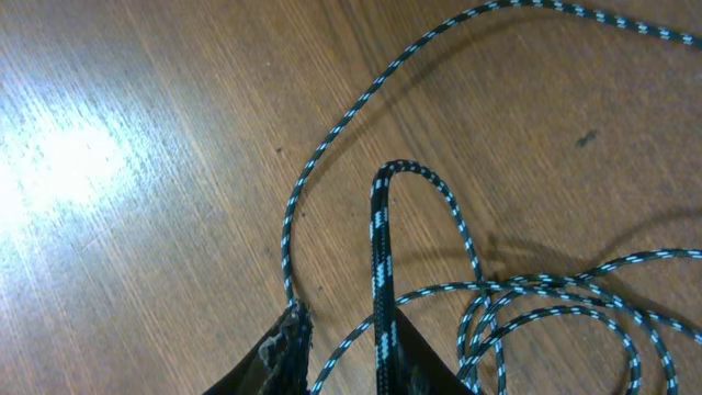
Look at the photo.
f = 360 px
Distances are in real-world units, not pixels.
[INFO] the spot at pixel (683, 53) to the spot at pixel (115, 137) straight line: 31.6 cm
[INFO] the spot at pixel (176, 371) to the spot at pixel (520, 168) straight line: 22.0 cm
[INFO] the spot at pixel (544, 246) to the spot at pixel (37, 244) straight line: 29.0 cm
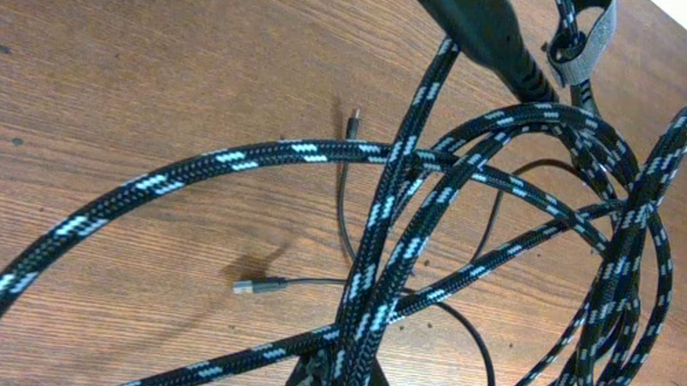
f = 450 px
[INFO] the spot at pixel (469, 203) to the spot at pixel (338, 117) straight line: 14.6 cm
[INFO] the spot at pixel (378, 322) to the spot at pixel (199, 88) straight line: 25.4 cm
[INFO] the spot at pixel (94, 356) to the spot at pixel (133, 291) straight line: 4.1 cm
